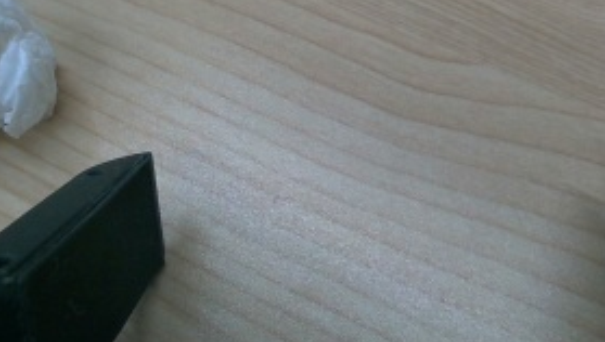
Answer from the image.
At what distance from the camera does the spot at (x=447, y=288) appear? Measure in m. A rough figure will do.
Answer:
0.09m
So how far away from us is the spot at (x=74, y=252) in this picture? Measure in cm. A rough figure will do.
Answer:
6cm
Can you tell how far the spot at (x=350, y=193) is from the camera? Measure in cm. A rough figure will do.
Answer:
10cm
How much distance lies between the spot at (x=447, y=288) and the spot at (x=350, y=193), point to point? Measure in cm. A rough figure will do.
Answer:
3cm
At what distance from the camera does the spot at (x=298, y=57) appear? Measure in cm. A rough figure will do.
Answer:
11cm
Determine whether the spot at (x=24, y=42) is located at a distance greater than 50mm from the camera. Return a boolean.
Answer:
true
